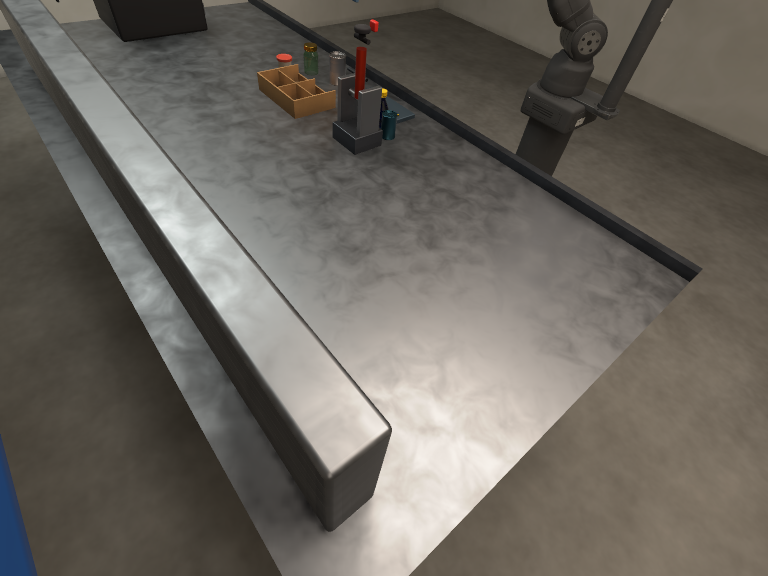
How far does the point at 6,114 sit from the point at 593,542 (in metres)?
3.74

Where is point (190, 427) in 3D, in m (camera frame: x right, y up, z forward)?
(-0.665, -0.480, 1.396)

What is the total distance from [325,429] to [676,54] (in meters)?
4.29

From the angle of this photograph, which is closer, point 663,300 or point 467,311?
point 467,311

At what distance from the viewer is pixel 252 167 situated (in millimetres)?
1057

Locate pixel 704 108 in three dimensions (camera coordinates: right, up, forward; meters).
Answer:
(2.603, 1.458, 3.298)

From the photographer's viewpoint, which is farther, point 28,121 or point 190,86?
point 28,121

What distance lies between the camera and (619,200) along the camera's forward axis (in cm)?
254.5

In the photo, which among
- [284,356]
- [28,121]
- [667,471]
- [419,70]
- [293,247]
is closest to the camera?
[284,356]

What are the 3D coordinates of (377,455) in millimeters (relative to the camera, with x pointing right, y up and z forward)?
(-7, -171, 414)

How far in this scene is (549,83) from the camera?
140.5 centimetres

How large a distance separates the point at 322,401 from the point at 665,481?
62.32 inches

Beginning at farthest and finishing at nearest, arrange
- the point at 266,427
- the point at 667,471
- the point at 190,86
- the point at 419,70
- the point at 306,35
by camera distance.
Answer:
1. the point at 419,70
2. the point at 306,35
3. the point at 667,471
4. the point at 190,86
5. the point at 266,427

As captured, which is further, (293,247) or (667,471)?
(667,471)

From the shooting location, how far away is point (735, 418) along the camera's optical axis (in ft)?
5.33

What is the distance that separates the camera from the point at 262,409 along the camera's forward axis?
490 millimetres

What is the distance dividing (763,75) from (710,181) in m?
0.97

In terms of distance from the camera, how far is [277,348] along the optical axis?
433 millimetres

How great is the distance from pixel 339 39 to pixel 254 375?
13.824 feet

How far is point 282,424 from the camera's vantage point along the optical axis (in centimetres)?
40.9

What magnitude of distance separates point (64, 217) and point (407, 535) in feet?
7.38

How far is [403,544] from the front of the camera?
543mm

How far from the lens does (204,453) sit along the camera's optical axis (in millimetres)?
1346
